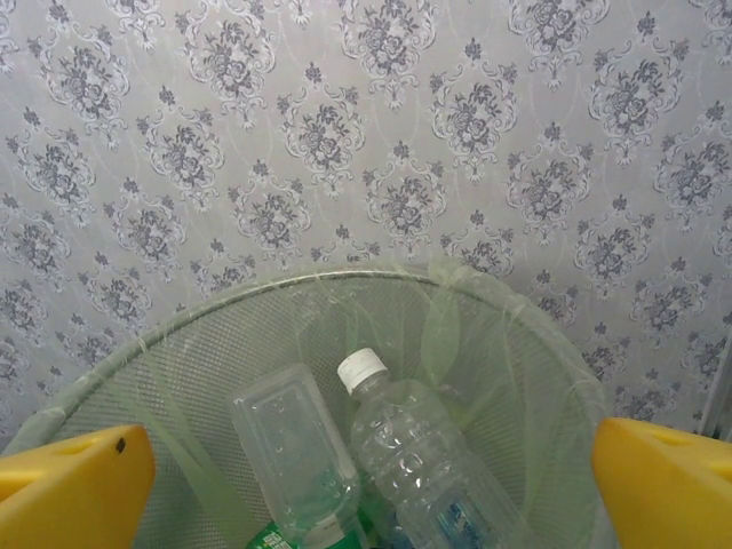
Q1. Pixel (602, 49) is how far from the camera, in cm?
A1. 31.0 centimeters

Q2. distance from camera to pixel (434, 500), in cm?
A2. 25.6 centimeters

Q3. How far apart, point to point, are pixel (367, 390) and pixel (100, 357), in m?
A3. 0.342 meters

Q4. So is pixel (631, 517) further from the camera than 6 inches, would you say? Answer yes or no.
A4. no

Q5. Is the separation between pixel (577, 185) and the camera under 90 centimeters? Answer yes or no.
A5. yes

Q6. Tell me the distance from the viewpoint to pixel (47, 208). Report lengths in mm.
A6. 395 millimeters

